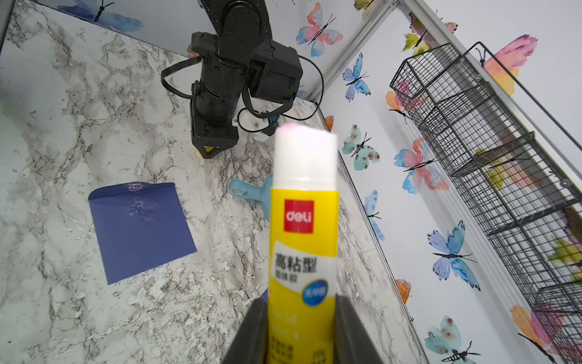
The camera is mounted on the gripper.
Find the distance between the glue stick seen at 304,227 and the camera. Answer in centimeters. 6.5 cm
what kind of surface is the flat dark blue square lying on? It's lying on a white and grey marble-patterned surface.
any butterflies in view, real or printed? Yes, there are colourful butterfly designs on the white surface on the right.
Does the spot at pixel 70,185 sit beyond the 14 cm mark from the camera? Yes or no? yes
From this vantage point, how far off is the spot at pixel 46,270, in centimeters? 25.9 cm
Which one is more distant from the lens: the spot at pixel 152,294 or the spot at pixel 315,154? the spot at pixel 152,294
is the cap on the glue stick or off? The white cap is on.
